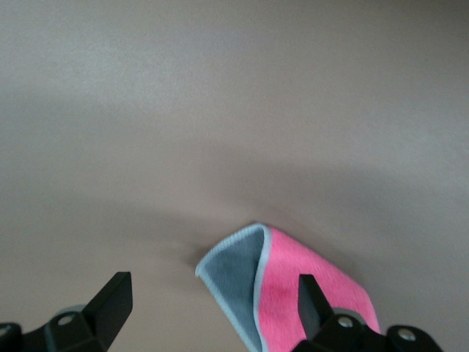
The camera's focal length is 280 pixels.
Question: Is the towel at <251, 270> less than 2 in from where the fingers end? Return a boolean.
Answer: False

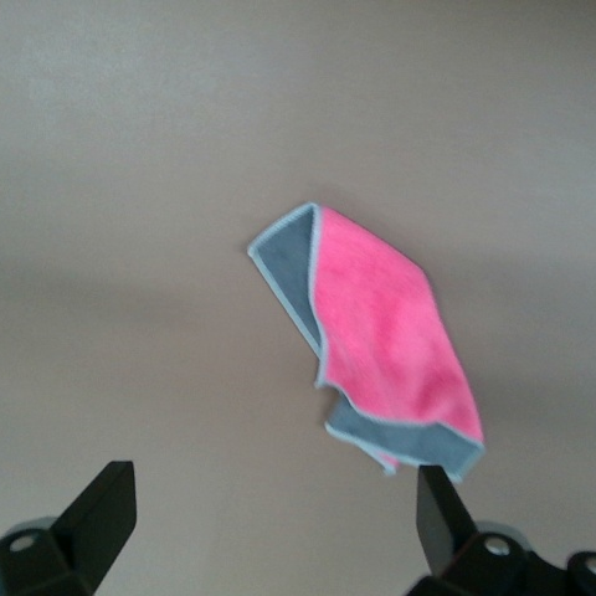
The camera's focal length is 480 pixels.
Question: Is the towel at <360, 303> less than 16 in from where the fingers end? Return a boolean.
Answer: True

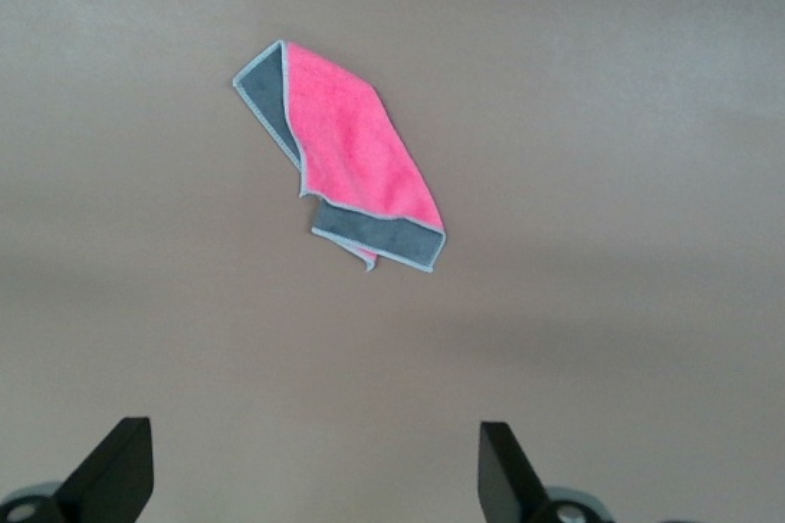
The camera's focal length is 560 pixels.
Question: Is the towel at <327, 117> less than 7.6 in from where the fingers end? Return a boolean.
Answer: False

